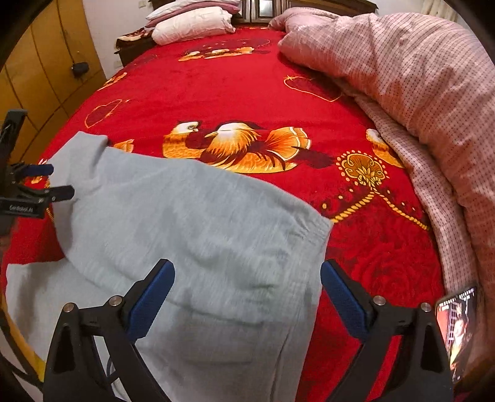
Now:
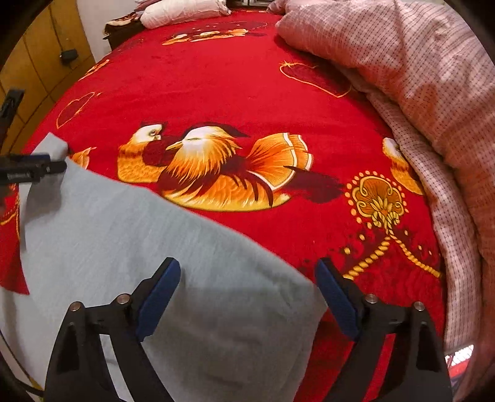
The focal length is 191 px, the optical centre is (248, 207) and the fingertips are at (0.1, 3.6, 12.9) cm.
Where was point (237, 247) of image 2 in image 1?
[264, 189]
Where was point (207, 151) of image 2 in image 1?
[236, 138]
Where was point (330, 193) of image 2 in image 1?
[325, 162]
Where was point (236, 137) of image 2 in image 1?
[256, 129]
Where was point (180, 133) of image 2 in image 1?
[213, 127]
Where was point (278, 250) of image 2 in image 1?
[292, 192]
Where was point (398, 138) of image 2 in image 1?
[379, 128]
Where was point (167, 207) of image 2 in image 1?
[212, 168]
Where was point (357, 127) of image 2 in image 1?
[346, 122]
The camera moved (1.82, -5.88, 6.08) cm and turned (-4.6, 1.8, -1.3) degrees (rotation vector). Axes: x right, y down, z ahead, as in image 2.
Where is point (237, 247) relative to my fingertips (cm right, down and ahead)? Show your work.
Same point in image 1: (264, 189)
Lens distortion: small
With the camera's turn undone = (264, 189) rotated by (4.6, -1.8, 1.3) degrees = (259, 174)
Parallax in y = 174 − 247 = -73 px
Pixels from centre = 174 − 207 = -33 px
Depth = (focal length × move down − pixels from centre × move ahead) ÷ parallax = (191 × (-5.88) − (-33) × 6.08) ÷ (-73) = (-1123.08 − (-200.64)) ÷ (-73) = -922.44 ÷ (-73) = 12.6 cm
Right of the camera = (x − centre x) × depth ÷ focal length = (237 − 248) × 12.6 ÷ 191 = -0.7 cm
Down from the camera = (y − centre y) × depth ÷ focal length = (247 − 207) × 12.6 ÷ 191 = 2.6 cm
From the fingertips = (right, down, depth) − fingertips = (-0.7, 2.6, 12.6) − (0.1, 3.6, 12.9) = (-0.8, -1.0, -0.3) cm
Is that point where the fingertips would close? maybe
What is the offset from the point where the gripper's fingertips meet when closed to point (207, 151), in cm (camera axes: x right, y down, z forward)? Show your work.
Same point in image 1: (236, 138)
Lens distortion: too large to triangulate
Estimated depth ≈ 17.5 cm
Right of the camera ≈ -3.9 cm
Down from the camera ≈ -5.3 cm
From the fingertips = (right, down, depth) − fingertips = (-3.9, -5.3, 17.5) − (0.1, 3.6, 12.9) = (-4.0, -8.9, 4.6) cm
Is that point where the fingertips would close? no
